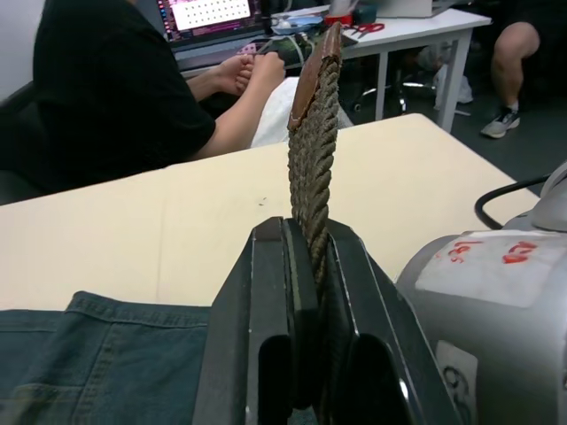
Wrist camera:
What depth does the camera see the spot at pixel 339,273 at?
That's 6.6 cm.
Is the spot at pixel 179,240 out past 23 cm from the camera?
yes
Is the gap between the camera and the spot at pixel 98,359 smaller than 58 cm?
yes
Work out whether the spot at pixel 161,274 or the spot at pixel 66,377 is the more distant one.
That would be the spot at pixel 161,274.
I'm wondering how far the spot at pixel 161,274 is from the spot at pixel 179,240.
Roughly 5.4 cm in a straight line.
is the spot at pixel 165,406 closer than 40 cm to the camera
yes
